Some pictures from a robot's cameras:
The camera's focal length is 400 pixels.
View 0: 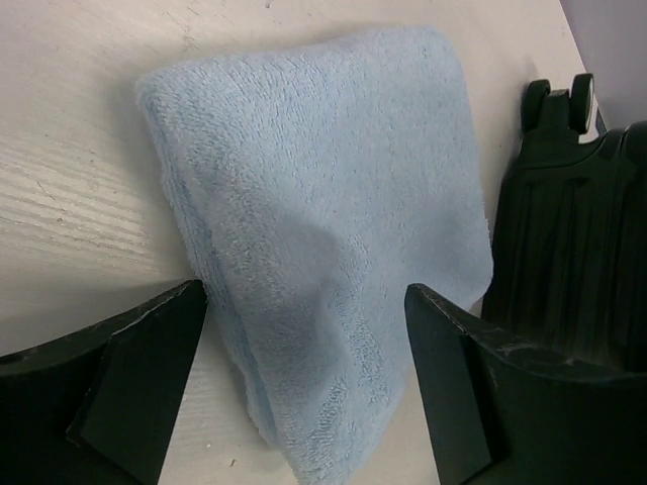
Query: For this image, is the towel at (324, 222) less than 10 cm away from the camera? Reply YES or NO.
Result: NO.
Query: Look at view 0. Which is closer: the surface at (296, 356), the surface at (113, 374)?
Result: The surface at (113, 374).
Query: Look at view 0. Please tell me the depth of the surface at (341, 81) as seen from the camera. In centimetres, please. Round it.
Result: 16 cm.
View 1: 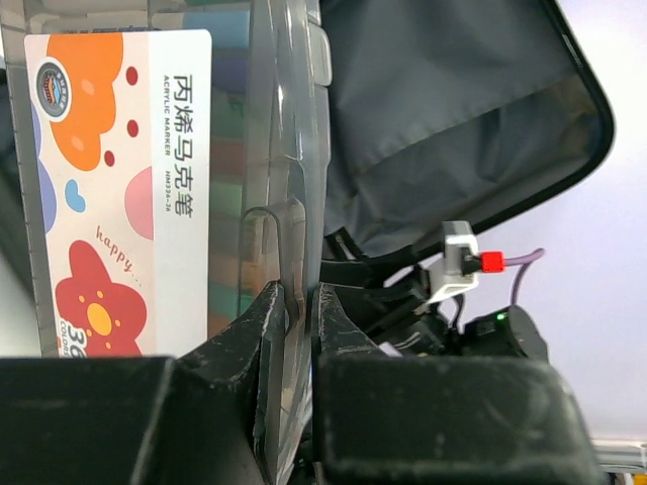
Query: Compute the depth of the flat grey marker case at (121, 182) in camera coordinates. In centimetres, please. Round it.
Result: 17 cm.
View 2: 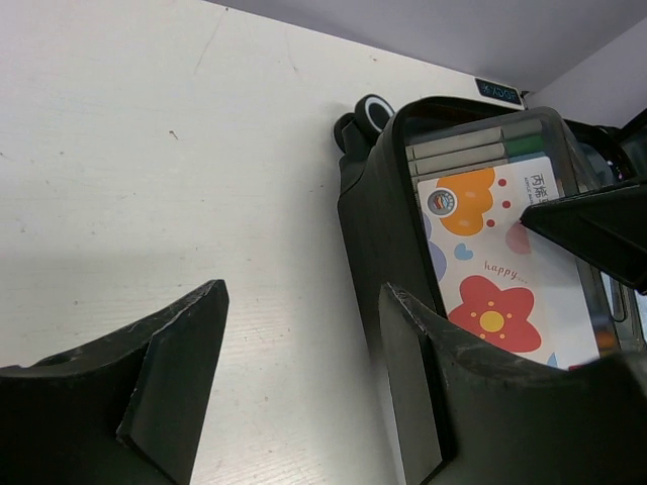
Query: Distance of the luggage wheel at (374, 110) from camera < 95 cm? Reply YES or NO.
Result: YES.
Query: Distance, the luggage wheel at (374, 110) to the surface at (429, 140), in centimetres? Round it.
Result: 9 cm.
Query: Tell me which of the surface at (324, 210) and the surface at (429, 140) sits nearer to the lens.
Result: The surface at (429, 140).
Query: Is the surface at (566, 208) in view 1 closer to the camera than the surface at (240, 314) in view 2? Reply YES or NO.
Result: NO.
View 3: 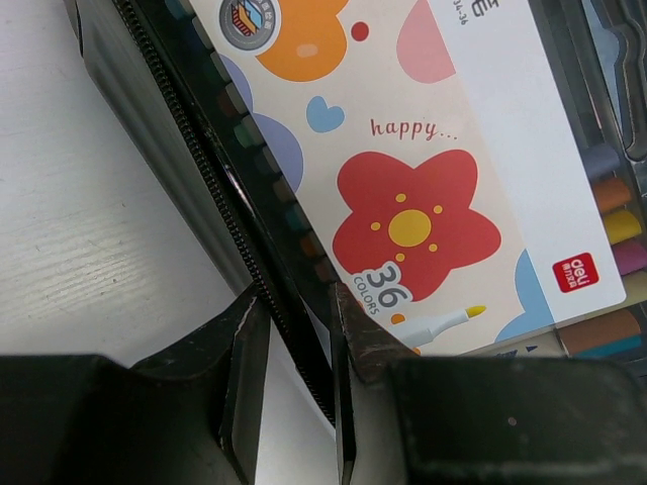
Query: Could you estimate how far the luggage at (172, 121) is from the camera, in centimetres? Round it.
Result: 14 cm.
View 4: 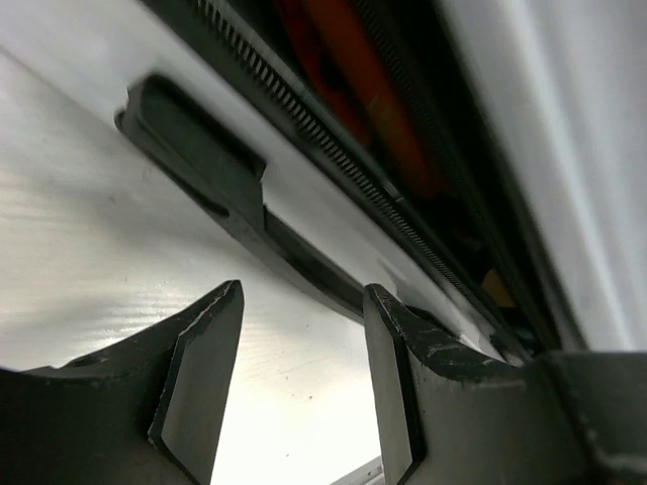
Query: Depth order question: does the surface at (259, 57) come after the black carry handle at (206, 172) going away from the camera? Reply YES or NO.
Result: NO.
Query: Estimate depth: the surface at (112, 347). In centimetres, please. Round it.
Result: 9 cm.
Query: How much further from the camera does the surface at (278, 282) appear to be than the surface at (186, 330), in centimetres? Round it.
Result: 14 cm.
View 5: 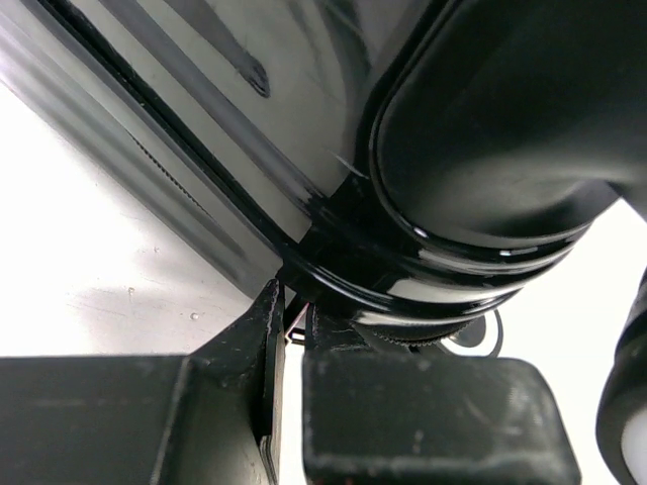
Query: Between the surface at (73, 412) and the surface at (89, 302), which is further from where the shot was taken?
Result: The surface at (89, 302).
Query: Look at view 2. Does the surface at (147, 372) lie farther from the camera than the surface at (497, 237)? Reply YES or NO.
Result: NO.
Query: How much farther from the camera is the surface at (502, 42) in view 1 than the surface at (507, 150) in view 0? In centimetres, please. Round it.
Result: 15 cm.
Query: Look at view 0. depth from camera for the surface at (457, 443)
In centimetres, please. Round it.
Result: 10 cm.
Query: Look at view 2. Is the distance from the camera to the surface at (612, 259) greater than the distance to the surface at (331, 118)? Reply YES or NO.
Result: NO.
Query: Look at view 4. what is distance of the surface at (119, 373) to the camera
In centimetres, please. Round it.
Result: 6 cm.
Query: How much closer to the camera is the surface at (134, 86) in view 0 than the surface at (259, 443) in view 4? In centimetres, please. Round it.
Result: 11 cm.
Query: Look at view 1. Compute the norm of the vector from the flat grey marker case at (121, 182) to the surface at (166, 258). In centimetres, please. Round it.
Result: 4 cm.
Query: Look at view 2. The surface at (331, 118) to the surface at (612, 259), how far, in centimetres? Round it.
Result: 30 cm.
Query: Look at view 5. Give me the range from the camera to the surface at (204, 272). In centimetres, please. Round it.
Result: 21 cm.
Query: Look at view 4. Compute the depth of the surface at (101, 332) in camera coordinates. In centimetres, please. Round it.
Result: 17 cm.
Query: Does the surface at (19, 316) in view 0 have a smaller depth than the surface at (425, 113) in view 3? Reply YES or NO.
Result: YES.
